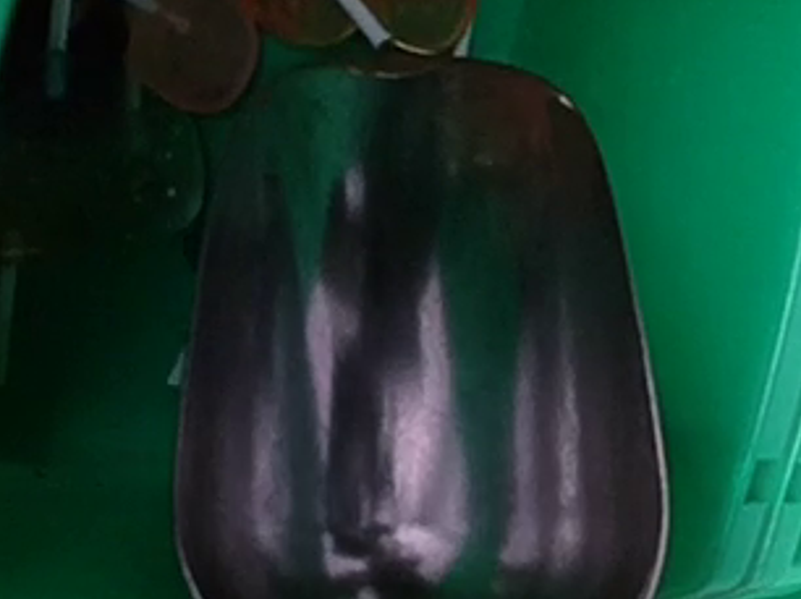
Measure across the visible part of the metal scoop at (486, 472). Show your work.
Real size ≈ 5.8 cm
Edges: (179, 472), (663, 472)
Size in the image = 663 − 179 = 484 px
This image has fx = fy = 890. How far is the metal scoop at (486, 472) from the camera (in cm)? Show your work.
Distance from the camera = focal length × real size / size in the image = 890 × 5.8 / 484 = 10.7 cm
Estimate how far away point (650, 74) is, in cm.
15.2
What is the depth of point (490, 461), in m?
0.10
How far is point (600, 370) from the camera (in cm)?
10.7
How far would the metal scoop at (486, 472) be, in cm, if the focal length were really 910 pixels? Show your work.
Distance from the camera = focal length × real size / size in the image = 910 × 5.8 / 484 = 10.9 cm
